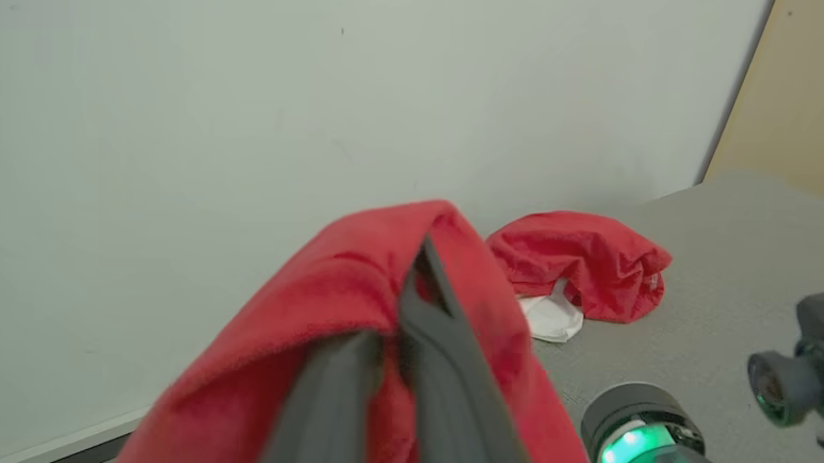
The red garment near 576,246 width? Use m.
Around 0.097 metres, I'd say.

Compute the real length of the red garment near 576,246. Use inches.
I make the red garment near 576,246 about 8.0 inches.

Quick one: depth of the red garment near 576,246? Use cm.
That's 58.1 centimetres.

